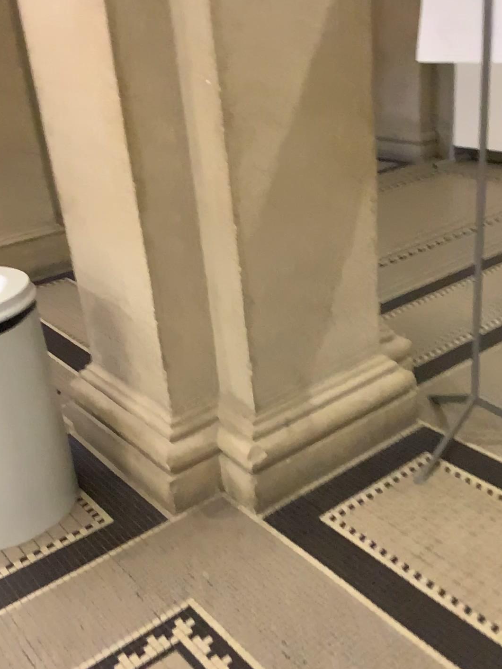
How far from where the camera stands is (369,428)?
8.18 feet

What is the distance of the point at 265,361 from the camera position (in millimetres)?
2225

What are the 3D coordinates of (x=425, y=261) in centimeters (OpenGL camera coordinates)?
(97, 40, -414)

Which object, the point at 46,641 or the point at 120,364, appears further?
the point at 120,364

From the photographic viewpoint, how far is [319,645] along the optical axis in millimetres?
1792

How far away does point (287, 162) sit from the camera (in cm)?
207

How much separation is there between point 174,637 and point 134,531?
1.53 ft

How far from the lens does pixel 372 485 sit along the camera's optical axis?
2.36 meters

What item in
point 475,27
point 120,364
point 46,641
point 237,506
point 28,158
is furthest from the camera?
point 28,158

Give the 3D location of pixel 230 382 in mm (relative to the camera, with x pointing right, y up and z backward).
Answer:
(-60, -142, -2253)

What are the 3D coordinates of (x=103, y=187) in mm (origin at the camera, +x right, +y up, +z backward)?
(-418, 417, -2162)

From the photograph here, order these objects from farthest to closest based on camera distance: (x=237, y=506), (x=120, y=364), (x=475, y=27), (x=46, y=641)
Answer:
(x=120, y=364) > (x=237, y=506) > (x=475, y=27) > (x=46, y=641)

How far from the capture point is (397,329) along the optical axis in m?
3.38

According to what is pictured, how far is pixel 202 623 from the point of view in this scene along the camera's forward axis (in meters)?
1.89

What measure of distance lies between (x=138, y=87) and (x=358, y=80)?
63 cm

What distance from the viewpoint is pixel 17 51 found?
4141 mm

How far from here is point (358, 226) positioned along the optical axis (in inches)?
90.2

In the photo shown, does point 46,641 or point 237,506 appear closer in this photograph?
point 46,641

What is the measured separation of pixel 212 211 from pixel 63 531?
106 cm

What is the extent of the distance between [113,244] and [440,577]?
1.30 m

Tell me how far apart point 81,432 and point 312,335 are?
37.4 inches

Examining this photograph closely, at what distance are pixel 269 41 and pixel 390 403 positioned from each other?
1232mm
